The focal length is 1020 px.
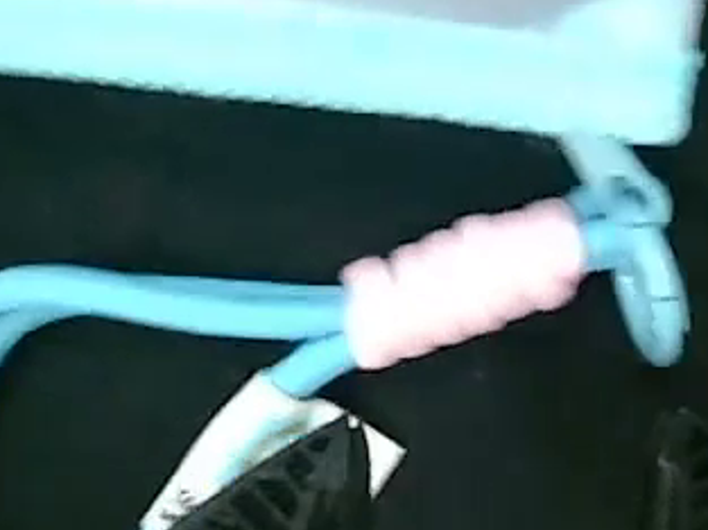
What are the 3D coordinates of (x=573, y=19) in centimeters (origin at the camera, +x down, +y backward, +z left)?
(-3.2, -13.3, -2.9)

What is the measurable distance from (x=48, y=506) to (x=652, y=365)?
98 millimetres

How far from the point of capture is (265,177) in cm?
14.9

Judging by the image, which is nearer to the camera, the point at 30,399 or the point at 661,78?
the point at 661,78

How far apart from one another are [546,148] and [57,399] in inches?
3.33

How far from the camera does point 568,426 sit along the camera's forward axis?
152 millimetres

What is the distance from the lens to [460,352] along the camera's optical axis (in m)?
0.152

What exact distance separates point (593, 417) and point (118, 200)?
0.253 ft

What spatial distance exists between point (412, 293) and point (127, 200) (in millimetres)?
44

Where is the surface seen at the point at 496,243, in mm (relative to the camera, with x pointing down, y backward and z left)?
(-3, -139, -19)

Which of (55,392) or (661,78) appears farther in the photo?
(55,392)

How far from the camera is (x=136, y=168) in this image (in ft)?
0.497

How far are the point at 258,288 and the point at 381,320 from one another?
1.9cm

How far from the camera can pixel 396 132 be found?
145 mm

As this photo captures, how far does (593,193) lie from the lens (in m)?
0.139

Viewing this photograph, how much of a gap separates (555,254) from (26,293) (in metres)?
0.074

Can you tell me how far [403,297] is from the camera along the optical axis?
14.2 cm

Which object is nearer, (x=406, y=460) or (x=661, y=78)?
(x=661, y=78)

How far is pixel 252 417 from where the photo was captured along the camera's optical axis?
155 mm

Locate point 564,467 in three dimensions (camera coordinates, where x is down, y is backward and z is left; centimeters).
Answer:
(3.1, -15.3, -3.2)

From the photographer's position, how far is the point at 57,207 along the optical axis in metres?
0.154
